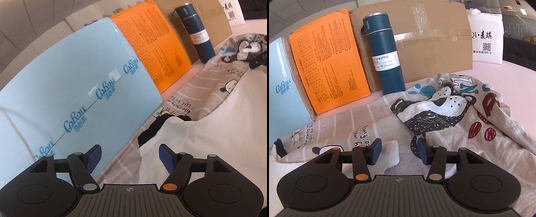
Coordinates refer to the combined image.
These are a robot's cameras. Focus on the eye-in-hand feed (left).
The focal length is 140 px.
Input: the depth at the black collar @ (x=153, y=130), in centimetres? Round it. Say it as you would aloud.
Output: twenty-six centimetres
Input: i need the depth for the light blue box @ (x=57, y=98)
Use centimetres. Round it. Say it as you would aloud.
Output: twenty-two centimetres
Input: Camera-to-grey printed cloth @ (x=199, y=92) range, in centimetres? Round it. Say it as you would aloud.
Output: thirty-two centimetres
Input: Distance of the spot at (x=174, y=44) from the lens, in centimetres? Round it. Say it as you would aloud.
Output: forty-two centimetres
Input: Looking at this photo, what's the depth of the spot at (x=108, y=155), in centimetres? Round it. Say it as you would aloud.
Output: twenty-eight centimetres
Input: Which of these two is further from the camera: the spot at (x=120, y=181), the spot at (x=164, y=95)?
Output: the spot at (x=164, y=95)
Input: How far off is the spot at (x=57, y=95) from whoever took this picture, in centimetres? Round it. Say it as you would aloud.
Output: twenty-two centimetres
